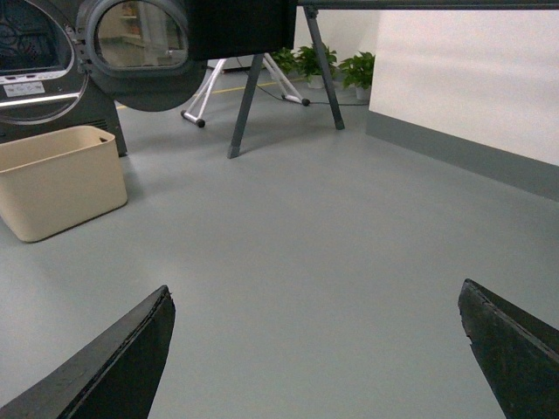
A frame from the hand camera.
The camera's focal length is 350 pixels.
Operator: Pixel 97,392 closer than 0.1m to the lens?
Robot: Yes
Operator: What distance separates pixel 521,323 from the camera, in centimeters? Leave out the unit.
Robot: 7.8
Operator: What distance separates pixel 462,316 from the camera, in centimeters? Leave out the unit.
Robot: 9.9
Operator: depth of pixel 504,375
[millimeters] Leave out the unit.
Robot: 82
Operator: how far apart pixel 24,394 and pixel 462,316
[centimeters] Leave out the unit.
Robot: 10.5
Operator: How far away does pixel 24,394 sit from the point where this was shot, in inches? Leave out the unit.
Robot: 2.4
